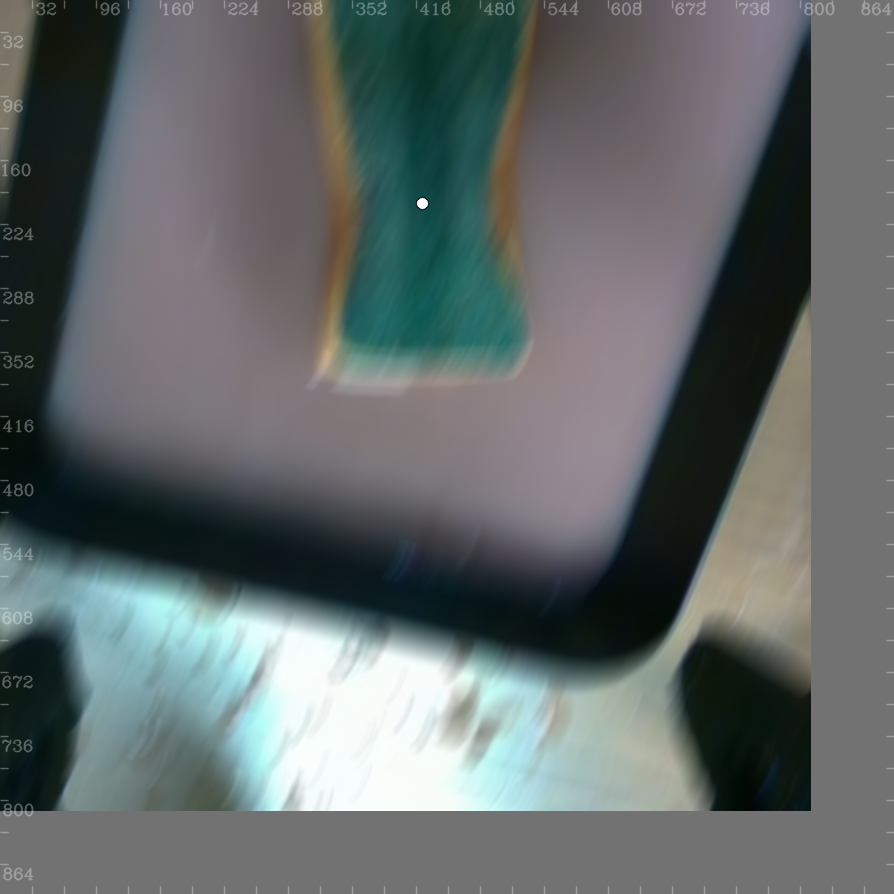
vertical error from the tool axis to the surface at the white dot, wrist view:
Up 0.04m.
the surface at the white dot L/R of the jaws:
Right.
